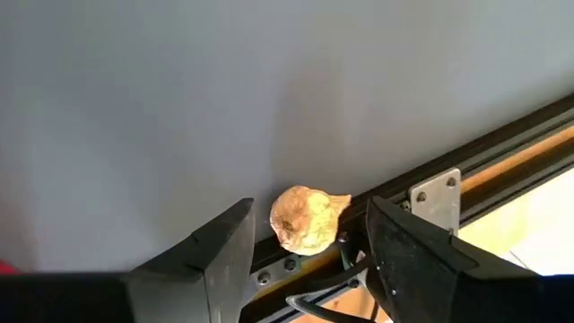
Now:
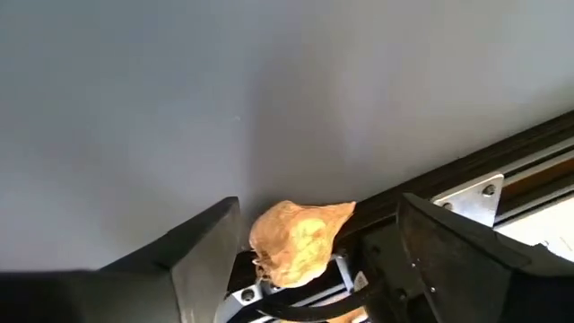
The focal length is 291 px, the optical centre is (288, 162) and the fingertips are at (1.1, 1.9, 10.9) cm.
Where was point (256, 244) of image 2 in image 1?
[276, 218]
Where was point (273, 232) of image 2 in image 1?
[293, 203]
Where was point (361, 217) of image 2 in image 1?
[358, 207]
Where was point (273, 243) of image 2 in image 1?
[293, 212]
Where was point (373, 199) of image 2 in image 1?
[364, 194]
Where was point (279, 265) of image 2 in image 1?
[299, 228]
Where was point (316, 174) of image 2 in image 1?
[321, 166]
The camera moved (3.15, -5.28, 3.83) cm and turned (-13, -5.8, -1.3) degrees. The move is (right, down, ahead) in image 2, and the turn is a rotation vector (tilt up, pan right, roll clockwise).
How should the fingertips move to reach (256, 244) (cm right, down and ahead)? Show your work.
In image 1: (276, 218)
Lens distortion: small
Corrected for the turn = (276, 218) rotated by (13, 5.8, 1.3) degrees = (305, 151)
Disparity in y = 151 - 244 = -93 px
Pixels from centre = 151 - 162 = -11 px
Depth = (focal length * move down - pixels from centre * move ahead) / disparity = (291 * (-5.28) - (-11) * 3.83) / (-93) = (-1536.48 - (-42.13)) / (-93) = -1494.35 / (-93) = 16.1 cm
Right of the camera = (x - centre x) * depth / focal length = (256 - 288) * 16.1 / 291 = -1.8 cm
Down from the camera = (y - centre y) * depth / focal length = (244 - 162) * 16.1 / 291 = 4.5 cm
From the fingertips = (right, down, depth) - fingertips = (-1.8, 4.5, 16.1) - (1.1, 1.9, 10.9) = (-2.9, 2.6, 5.2) cm
Between the fingers? no
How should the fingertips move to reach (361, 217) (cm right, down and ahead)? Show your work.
In image 1: (358, 207)
Lens distortion: small
Corrected for the turn = (358, 207) rotated by (13, 5.8, 1.3) degrees = (389, 143)
Disparity in y = 143 - 217 = -74 px
Pixels from centre = 143 - 162 = -19 px
Depth = (focal length * move down - pixels from centre * move ahead) / disparity = (291 * (-5.28) - (-19) * 3.83) / (-74) = (-1536.48 - (-72.77)) / (-74) = -1463.71 / (-74) = 19.8 cm
Right of the camera = (x - centre x) * depth / focal length = (361 - 288) * 19.8 / 291 = 5.0 cm
Down from the camera = (y - centre y) * depth / focal length = (217 - 162) * 19.8 / 291 = 3.7 cm
From the fingertips = (right, down, depth) - fingertips = (5.0, 3.7, 19.8) - (1.1, 1.9, 10.9) = (3.9, 1.8, 8.9) cm
Between the fingers? no
